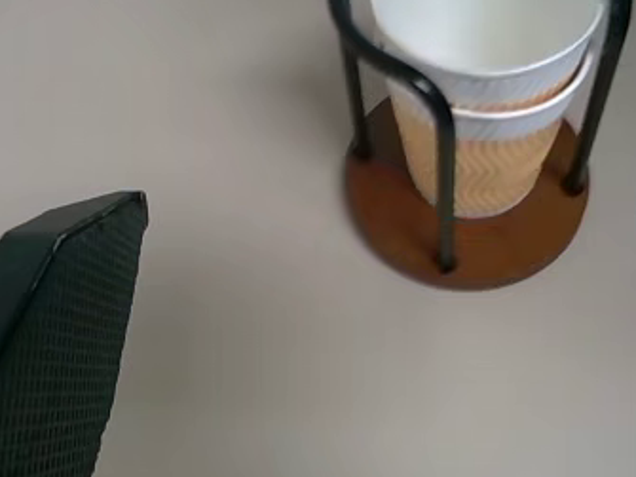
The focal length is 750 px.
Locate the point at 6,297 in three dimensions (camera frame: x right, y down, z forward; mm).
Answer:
(-29, 5, 69)

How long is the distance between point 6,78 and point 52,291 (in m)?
0.34

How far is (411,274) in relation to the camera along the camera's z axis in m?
0.30

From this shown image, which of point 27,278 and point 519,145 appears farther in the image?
point 519,145

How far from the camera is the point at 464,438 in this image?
0.28 metres

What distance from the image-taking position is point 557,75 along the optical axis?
0.725ft

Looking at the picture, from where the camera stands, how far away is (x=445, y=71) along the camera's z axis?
21.7cm

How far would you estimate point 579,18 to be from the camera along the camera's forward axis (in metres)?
0.23

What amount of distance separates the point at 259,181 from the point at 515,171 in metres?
0.11

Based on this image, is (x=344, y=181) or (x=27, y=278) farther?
(x=344, y=181)

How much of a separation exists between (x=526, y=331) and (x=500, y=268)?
26 mm

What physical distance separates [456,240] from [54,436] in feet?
0.80

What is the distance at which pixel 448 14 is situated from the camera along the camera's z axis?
0.25m

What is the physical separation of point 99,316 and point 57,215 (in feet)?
0.04

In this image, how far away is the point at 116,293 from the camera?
94 millimetres

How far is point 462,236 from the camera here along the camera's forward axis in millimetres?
304

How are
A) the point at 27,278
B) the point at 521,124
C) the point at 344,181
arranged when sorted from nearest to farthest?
the point at 27,278
the point at 521,124
the point at 344,181

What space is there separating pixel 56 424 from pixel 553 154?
0.27 metres

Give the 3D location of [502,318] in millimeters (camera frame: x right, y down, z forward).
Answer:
(71, 30, 292)

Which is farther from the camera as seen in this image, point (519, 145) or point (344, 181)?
point (344, 181)

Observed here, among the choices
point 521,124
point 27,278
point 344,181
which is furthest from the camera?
point 344,181

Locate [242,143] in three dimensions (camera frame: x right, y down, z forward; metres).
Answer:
(-0.034, -0.043, 0.338)

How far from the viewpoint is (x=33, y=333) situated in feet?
0.23
